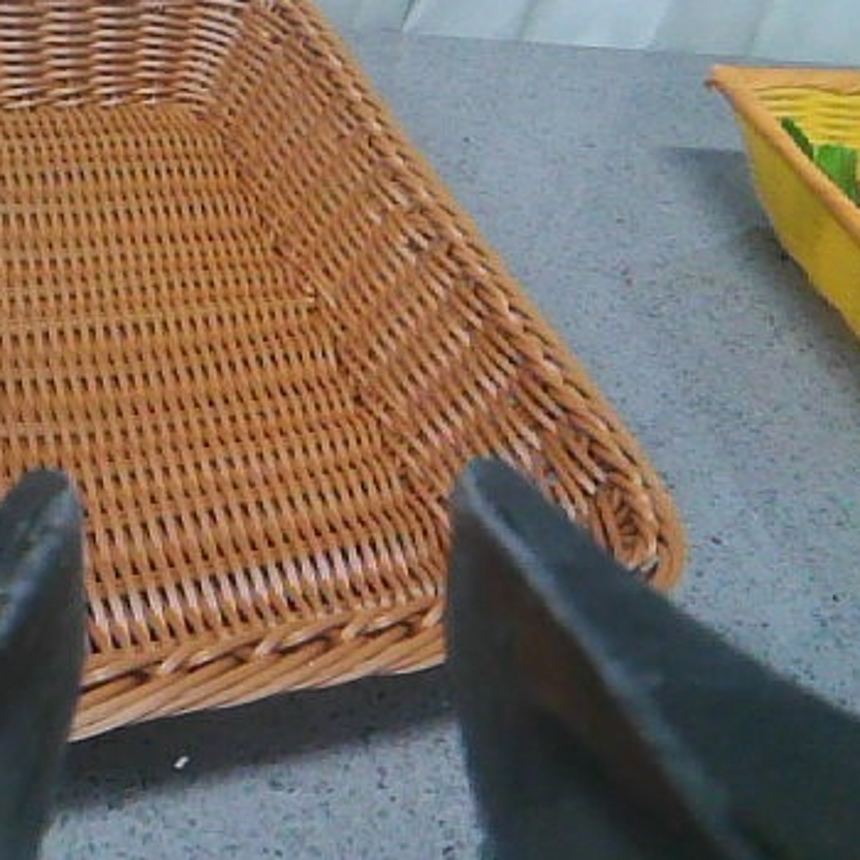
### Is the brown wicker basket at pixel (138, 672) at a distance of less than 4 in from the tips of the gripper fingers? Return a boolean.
false

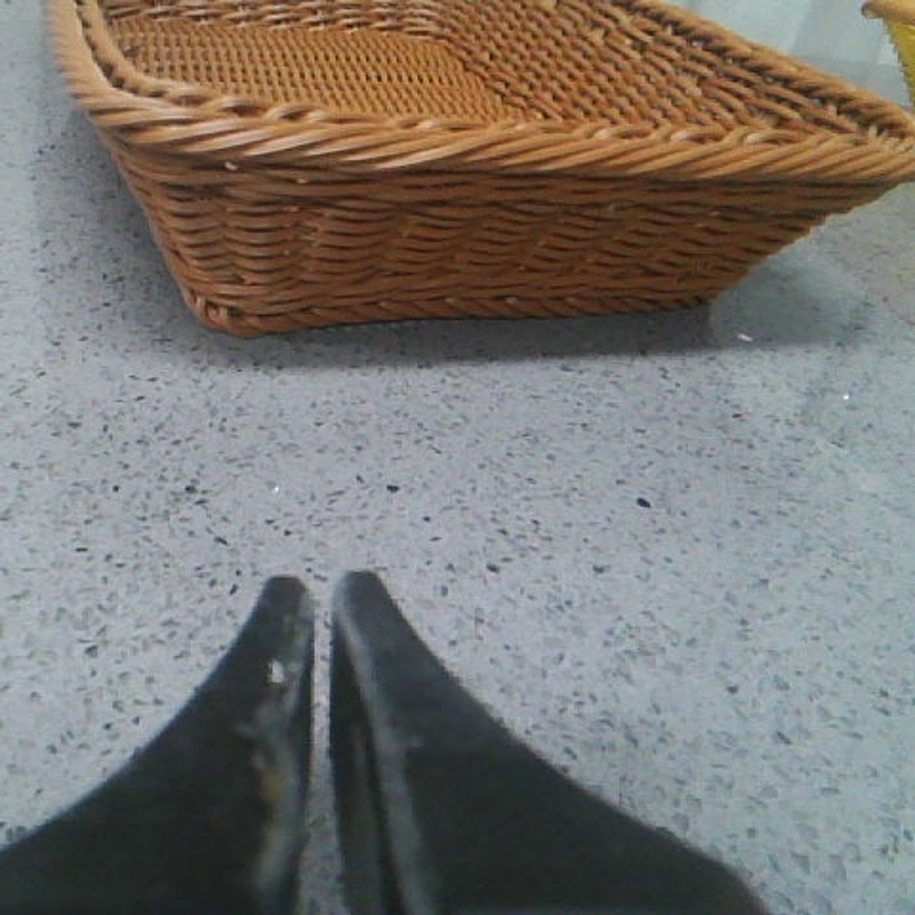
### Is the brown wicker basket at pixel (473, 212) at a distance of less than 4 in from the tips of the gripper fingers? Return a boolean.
false

